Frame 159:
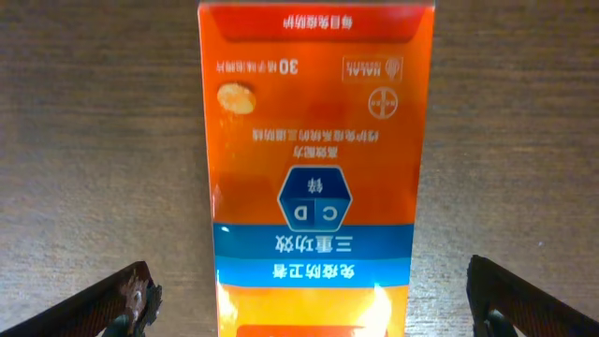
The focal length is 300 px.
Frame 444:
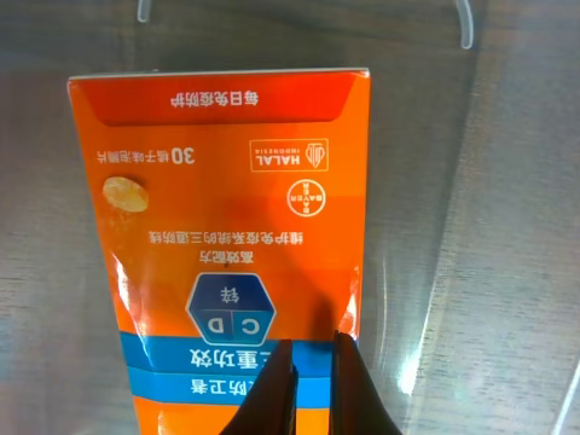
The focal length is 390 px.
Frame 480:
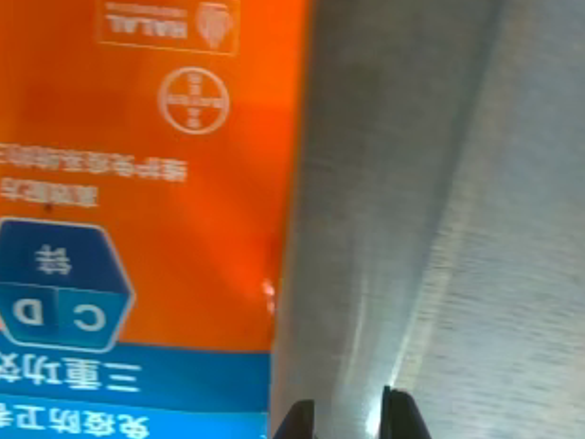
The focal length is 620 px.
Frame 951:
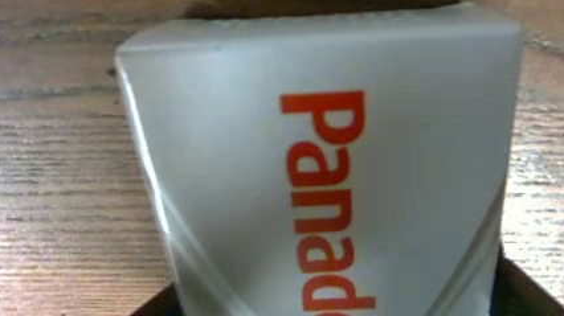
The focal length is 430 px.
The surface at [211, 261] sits 3 inches from the camera.
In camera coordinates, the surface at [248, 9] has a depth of 3 inches.
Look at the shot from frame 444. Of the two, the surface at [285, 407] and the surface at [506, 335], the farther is the surface at [506, 335].
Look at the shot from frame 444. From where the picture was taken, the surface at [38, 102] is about 5 inches away.
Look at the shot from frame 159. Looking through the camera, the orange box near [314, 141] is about 4 inches away.
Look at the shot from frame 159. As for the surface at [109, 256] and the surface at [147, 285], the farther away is the surface at [109, 256].
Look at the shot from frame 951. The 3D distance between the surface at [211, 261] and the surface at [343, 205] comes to 1 inch.
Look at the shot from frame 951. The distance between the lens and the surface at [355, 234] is 3 inches.
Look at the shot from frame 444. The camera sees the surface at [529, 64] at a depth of 5 inches.
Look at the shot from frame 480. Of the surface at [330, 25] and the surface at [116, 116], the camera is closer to the surface at [116, 116].
